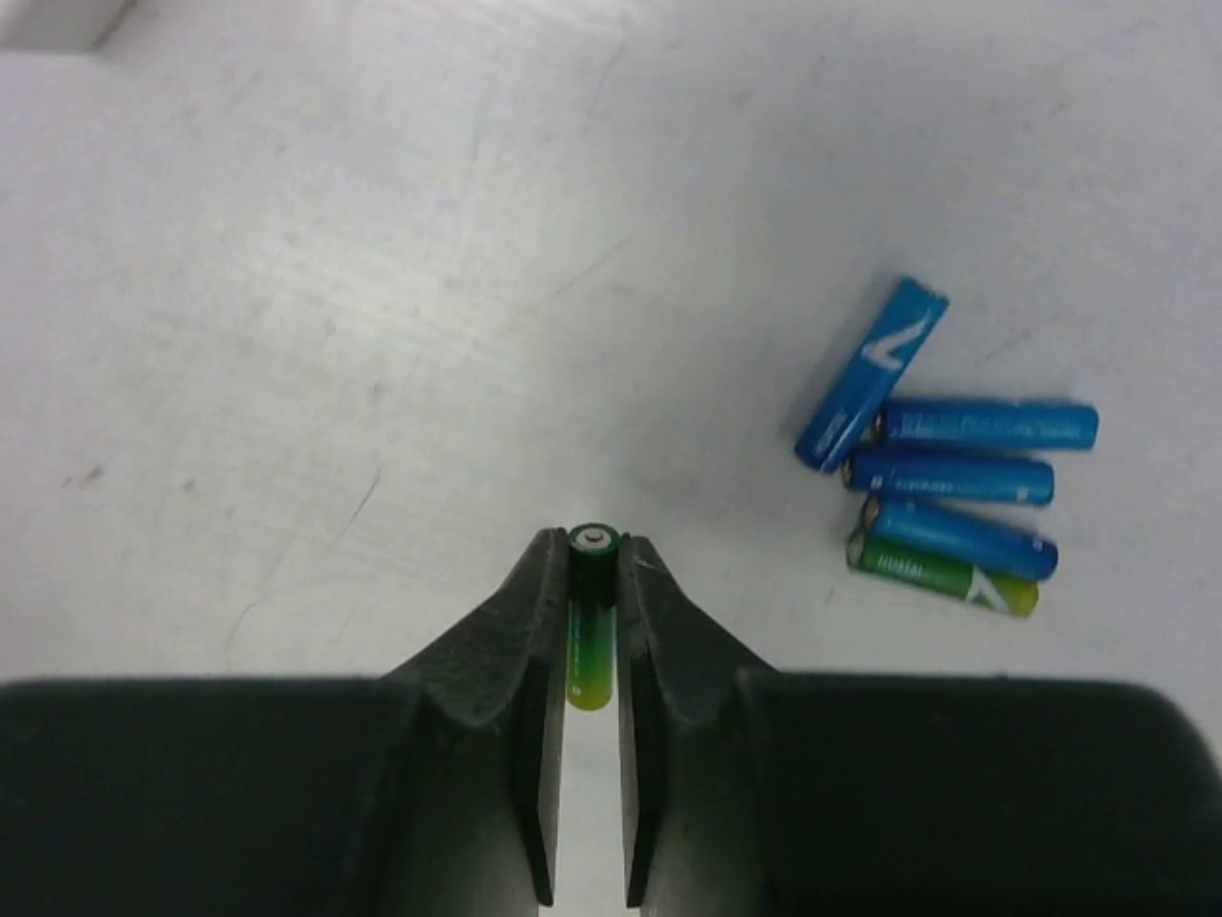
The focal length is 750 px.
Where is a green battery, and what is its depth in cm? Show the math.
Pixel: (919, 568)
Edge pixels: (847, 546), (1035, 603)
Size in pixels = √((1035 - 847)² + (603 - 546)²) = 196 px
True size ≈ 4.4 cm
Distance = focal length · true size / size in pixels = 750 · 4.4 / 196 = 16.8 cm
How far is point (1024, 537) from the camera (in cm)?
16.5
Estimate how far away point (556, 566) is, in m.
0.121
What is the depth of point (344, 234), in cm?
15.2
